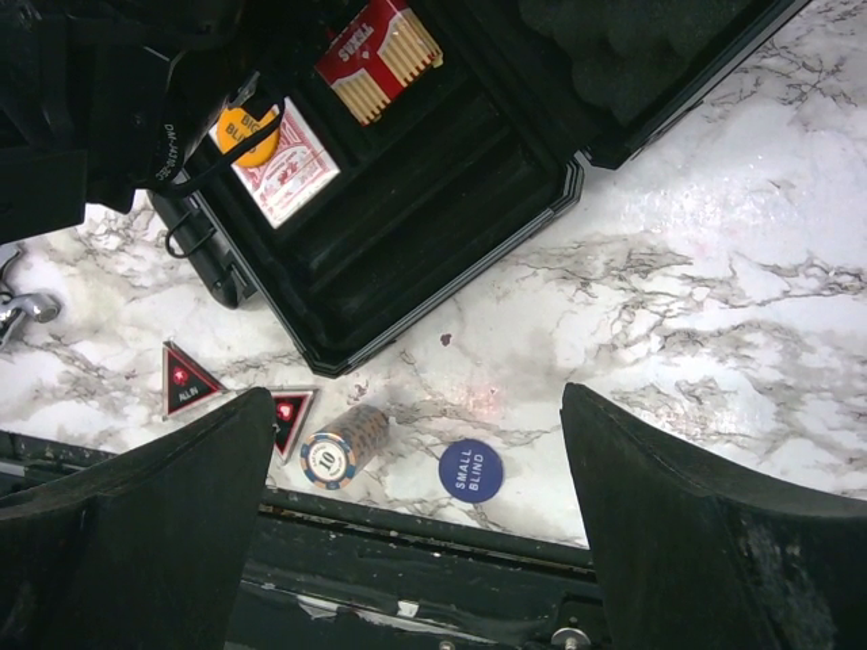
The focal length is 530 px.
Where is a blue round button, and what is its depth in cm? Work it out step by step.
Pixel: (470, 466)
Endpoints: (439, 471), (503, 471)
Size in pixels = 503 - 439 = 64 px
Real size ~ 4.8 cm
Distance from the camera = focal length * real size / size in pixels = 530 * 4.8 / 64 = 39.8 cm
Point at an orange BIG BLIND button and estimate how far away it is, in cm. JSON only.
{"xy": [236, 125], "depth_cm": 37.8}
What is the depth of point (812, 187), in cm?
31.5
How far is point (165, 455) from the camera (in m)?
0.094
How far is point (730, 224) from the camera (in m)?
0.329
